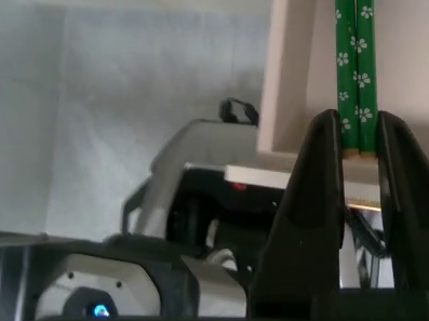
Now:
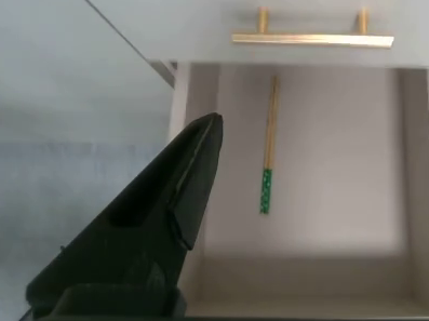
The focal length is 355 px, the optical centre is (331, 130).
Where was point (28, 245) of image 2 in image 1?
[157, 105]
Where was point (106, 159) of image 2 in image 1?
[214, 32]
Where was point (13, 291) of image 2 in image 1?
[150, 141]
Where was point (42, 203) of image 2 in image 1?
[165, 70]
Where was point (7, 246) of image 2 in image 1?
[142, 104]
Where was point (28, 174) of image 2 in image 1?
[152, 43]
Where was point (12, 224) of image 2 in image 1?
[144, 86]
